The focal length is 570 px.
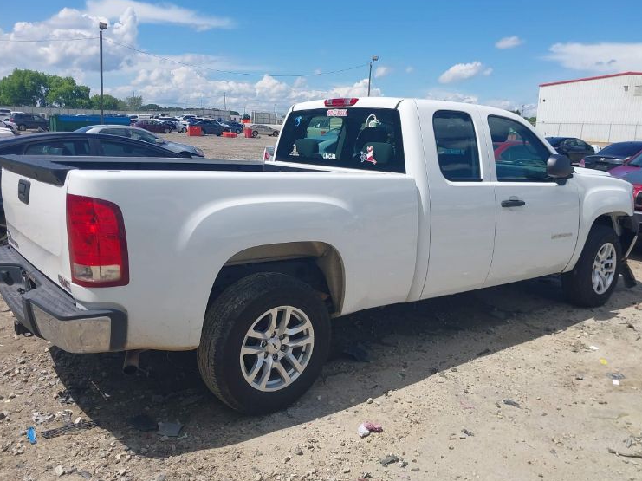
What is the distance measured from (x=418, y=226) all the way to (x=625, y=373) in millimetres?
2071

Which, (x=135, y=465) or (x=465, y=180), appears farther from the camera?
(x=465, y=180)

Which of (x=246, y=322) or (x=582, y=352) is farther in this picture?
(x=582, y=352)

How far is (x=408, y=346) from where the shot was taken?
4.88 m

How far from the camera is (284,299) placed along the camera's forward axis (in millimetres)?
3527

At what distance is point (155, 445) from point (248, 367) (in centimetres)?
70

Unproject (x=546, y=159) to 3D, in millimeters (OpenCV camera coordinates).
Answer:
(2065, -739, 5243)

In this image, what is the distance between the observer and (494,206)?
15.1 ft

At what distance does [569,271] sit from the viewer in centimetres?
581

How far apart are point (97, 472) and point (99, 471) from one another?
0.02m

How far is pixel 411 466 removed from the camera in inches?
125

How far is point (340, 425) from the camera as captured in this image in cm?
358

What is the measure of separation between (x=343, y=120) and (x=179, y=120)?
67531 millimetres

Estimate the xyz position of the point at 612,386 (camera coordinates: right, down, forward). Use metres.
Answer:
(2.17, 1.09, 4.27)

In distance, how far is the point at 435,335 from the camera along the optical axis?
514cm

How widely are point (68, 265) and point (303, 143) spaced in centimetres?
272

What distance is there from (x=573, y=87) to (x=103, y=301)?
58530mm

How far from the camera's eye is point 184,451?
3266 millimetres

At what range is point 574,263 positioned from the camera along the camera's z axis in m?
5.67

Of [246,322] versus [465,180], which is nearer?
[246,322]

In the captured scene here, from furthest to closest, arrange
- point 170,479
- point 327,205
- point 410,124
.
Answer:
point 410,124 → point 327,205 → point 170,479

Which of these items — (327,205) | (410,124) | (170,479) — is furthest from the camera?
(410,124)

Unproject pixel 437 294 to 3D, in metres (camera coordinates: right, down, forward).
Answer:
(0.92, 0.42, 4.51)
